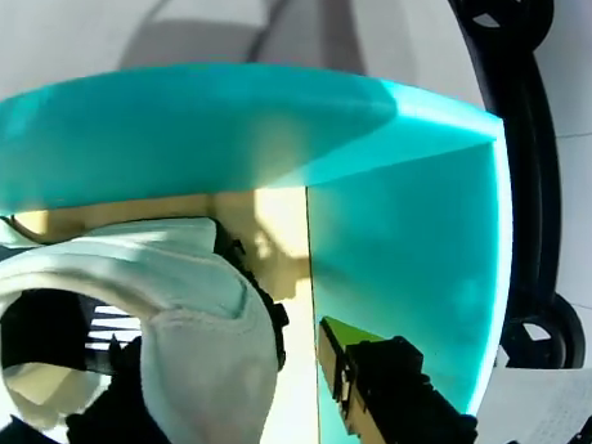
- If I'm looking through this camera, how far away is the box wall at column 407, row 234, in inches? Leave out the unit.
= 3.7
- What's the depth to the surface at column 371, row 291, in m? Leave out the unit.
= 0.119
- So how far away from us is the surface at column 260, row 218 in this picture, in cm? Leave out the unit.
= 17.5
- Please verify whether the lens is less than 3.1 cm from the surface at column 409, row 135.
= no
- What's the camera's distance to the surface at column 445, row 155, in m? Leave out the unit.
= 0.073
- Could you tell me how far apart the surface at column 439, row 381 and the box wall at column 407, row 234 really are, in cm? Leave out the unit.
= 5.8
